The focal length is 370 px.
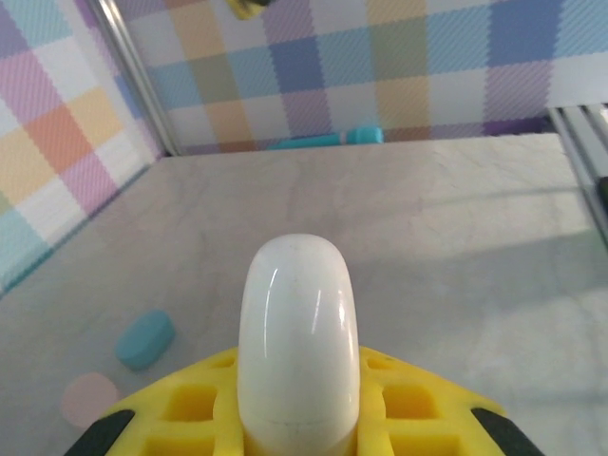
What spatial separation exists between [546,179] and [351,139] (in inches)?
13.05

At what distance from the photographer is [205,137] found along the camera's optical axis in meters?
0.82

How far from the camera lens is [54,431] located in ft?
1.06

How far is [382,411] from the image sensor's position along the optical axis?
0.06 m

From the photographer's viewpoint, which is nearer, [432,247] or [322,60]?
[432,247]

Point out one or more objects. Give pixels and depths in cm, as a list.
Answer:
- pale blue case (145, 338): 35.5 cm

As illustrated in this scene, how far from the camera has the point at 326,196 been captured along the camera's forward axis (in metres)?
0.53

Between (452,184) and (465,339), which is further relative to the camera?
(452,184)

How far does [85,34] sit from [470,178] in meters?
0.70

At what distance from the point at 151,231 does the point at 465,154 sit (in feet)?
1.55

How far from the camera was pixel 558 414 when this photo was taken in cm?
24.8

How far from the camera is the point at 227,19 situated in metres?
0.65

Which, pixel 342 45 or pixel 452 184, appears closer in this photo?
pixel 452 184

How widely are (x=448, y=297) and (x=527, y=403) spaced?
10.5cm

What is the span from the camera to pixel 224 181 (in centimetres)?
63.4

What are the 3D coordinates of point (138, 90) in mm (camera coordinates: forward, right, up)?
(759, -329, 284)

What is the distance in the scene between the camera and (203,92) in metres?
0.75

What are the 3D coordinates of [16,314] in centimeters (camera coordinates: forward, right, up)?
(47.3, -36.1, -11.0)
